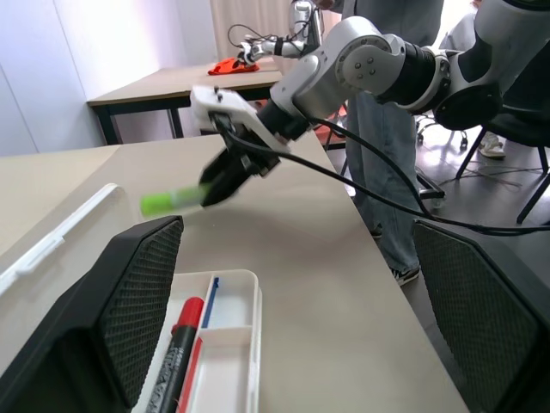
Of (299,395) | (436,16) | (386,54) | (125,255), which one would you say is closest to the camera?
(125,255)

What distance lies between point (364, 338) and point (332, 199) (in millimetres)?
206

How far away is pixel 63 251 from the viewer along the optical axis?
17.3 centimetres

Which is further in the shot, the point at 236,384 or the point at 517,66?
the point at 517,66

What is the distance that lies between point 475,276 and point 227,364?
176mm

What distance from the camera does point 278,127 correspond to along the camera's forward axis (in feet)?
1.165

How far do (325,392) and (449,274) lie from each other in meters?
0.139

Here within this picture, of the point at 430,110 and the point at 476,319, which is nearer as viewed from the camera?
the point at 476,319

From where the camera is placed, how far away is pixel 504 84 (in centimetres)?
32.8

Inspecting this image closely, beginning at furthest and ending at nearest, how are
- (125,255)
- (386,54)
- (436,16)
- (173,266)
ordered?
1. (436,16)
2. (386,54)
3. (173,266)
4. (125,255)

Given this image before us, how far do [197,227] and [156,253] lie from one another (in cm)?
29.0

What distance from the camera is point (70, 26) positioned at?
41.20 inches

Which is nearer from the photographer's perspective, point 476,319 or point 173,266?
point 476,319

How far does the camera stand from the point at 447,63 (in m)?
0.336

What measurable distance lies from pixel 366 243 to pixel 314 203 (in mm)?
92

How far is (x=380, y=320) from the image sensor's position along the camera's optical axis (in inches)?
9.28

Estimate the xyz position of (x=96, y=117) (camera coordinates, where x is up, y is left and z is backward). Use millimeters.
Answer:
(321, 603, -1160)

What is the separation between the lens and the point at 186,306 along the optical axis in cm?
24.9

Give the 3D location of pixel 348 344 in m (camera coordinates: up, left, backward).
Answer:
(-0.086, -0.049, -0.218)

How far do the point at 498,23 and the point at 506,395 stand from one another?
339mm

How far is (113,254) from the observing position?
7.1 centimetres

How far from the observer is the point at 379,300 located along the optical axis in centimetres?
25.3

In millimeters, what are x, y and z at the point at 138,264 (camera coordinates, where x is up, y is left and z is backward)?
(-11, 28, -72)
